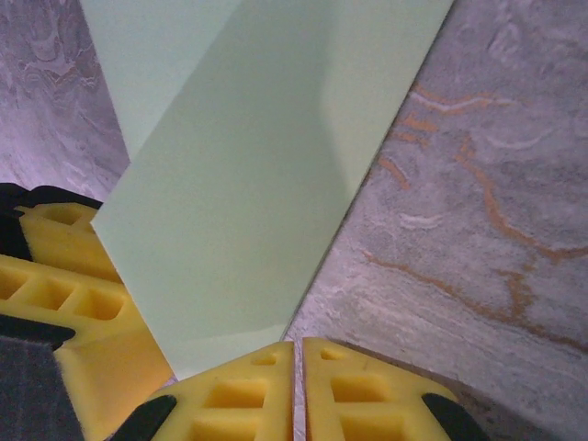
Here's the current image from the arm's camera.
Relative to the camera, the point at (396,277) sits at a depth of 7.7 centimetres.
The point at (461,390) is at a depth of 7.3 centimetres.
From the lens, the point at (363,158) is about 7.4 centimetres away.
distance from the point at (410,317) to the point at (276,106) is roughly 5.5 centimetres
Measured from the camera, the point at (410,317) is 7.7 centimetres away.
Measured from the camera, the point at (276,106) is 8.1 centimetres away.
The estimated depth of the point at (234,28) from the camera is 8.3 centimetres.
